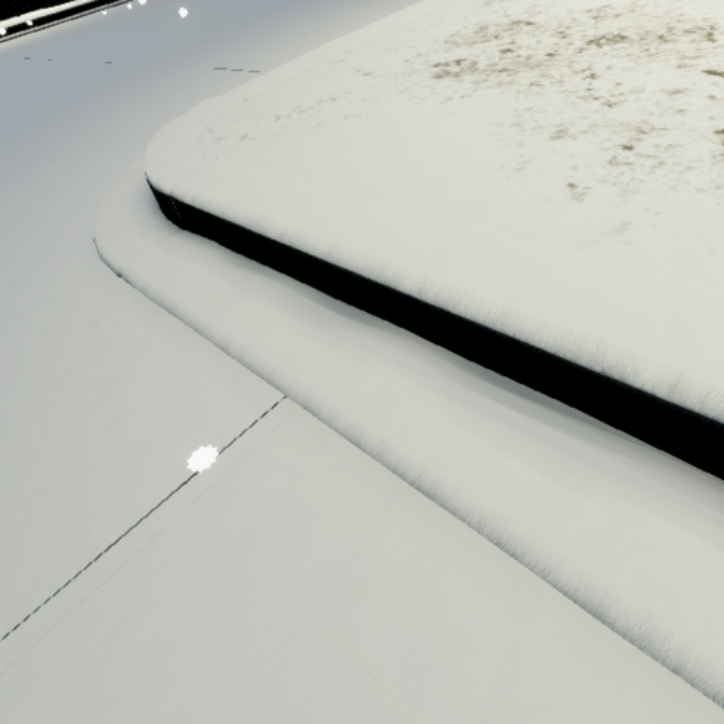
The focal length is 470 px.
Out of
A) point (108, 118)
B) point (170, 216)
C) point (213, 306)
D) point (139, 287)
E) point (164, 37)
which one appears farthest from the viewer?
point (164, 37)

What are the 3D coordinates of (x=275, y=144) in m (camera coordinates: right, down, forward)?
(-0.46, -1.14, 2.41)

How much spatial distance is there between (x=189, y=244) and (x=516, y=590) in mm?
1938

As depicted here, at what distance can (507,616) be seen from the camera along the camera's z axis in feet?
3.34

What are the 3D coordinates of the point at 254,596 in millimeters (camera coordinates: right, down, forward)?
(-254, 545, 1107)

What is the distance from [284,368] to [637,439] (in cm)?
98

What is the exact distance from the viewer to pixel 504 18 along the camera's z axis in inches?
137

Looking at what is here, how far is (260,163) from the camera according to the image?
2.27 meters

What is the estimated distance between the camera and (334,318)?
1.66 metres

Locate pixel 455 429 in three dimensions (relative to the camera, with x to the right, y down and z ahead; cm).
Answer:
(24, 17, 126)

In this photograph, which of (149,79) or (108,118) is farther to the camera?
(149,79)

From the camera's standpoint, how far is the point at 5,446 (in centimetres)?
156

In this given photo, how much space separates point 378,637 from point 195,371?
42.1 inches

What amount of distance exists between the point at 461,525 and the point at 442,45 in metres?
3.31

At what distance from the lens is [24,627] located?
114 centimetres

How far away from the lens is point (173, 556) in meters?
1.21

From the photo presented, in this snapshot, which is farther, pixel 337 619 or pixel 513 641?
pixel 337 619

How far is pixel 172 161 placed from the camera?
2435mm

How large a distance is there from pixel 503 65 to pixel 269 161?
1.50 m

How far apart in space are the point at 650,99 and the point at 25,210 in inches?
145

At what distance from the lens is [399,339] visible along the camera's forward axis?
1.52m

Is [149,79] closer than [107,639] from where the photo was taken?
No

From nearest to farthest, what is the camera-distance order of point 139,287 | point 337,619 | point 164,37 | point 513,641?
point 513,641 → point 337,619 → point 139,287 → point 164,37
